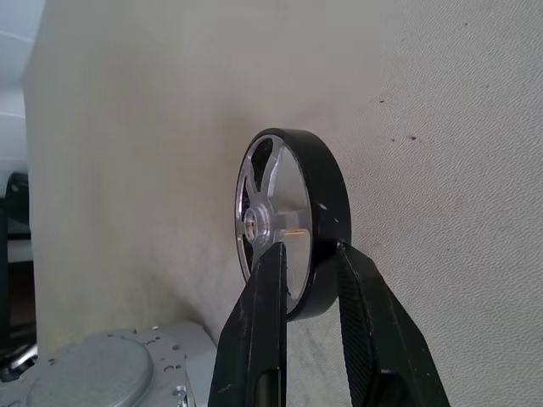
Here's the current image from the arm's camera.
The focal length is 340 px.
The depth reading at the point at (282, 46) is 17.9 centimetres.
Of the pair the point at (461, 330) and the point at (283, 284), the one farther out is the point at (461, 330).
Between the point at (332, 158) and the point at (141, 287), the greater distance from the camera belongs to the point at (141, 287).
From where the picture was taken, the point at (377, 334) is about 6.7 centimetres away.
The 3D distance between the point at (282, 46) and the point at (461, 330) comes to 15.5 centimetres.
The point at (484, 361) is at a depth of 11.1 centimetres.
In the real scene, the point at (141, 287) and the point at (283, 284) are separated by 26.7 centimetres, point to point.
